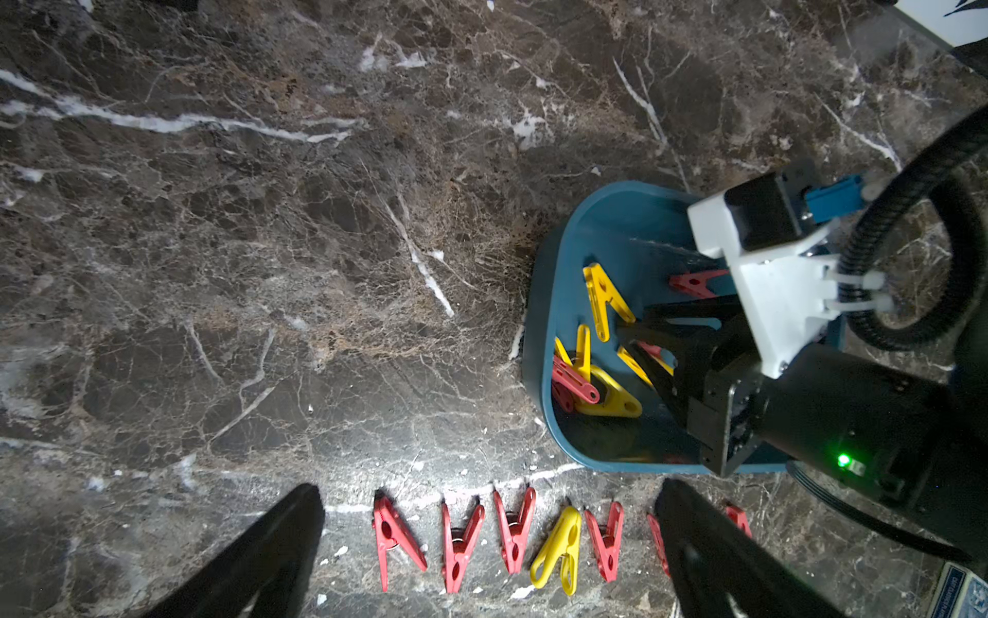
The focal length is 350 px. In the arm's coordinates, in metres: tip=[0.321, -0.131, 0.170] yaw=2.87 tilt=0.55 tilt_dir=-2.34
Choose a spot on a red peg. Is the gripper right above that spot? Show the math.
Red peg: at (458, 550)
Going straight down, the gripper lands at: (422, 378)
Error right in the picture ≈ 0.024 m
Error up in the picture ≈ -0.113 m
Picture right, in the arm's axes = (cos(yaw), sin(yaw)) = (cos(2.87), sin(2.87)) = (-0.963, 0.268)
Picture up, in the arm's axes = (-sin(yaw), cos(yaw)) = (-0.268, -0.963)
Move = error right × picture right + error up × picture up = 0.024 × (-0.963, 0.268) + (-0.113) × (-0.268, -0.963) = (0.007, 0.115) m
Goal = tip + move = (0.321, -0.131) + (0.007, 0.115) = (0.328, -0.016) m
Length of the move = √(0.007² + 0.115²) = 0.115 m
Lined up (within 0.02 m)? 0.115 ≥ 0.02, so no
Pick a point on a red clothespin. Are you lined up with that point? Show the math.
Red clothespin: at (392, 535)
Going straight down, the gripper lands at: (422, 378)
Error right in the picture ≈ -0.021 m
Error up in the picture ≈ -0.094 m
Picture right, in the arm's axes = (cos(yaw), sin(yaw)) = (cos(2.87), sin(2.87)) = (-0.963, 0.268)
Picture up, in the arm's axes = (-sin(yaw), cos(yaw)) = (-0.268, -0.963)
Move = error right × picture right + error up × picture up = -0.021 × (-0.963, 0.268) + (-0.094) × (-0.268, -0.963) = (0.045, 0.085) m
Goal = tip + move = (0.321, -0.131) + (0.045, 0.085) = (0.366, -0.046) m
Length of the move = √(0.045² + 0.085²) = 0.096 m
Lined up (within 0.02 m)? 0.096 ≥ 0.02, so no
